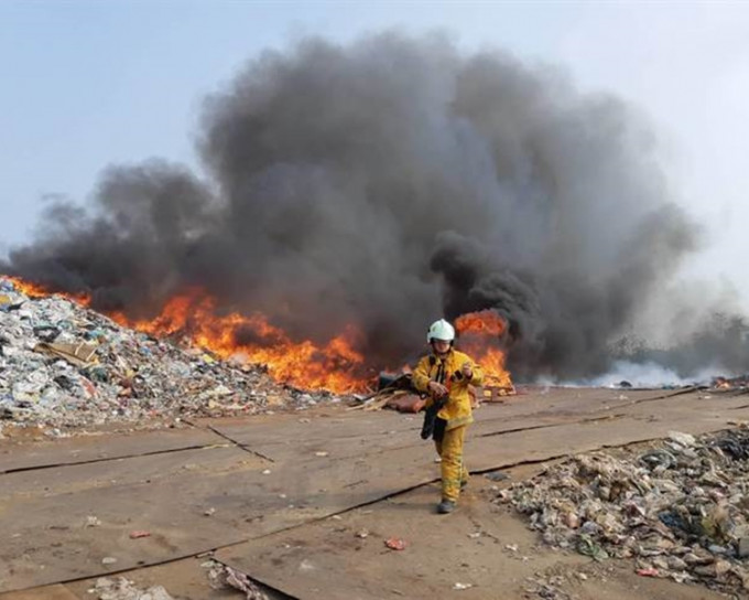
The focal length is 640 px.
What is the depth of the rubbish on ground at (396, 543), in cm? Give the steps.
Endpoints: (383, 542), (406, 545)
Real size ≈ 16.0 cm
Size in the image = √((406 - 383)² + (545 - 542)²) = 23 px
Depth = focal length · real size / size in the image = 640 · 16.0 / 23 = 445.2 cm
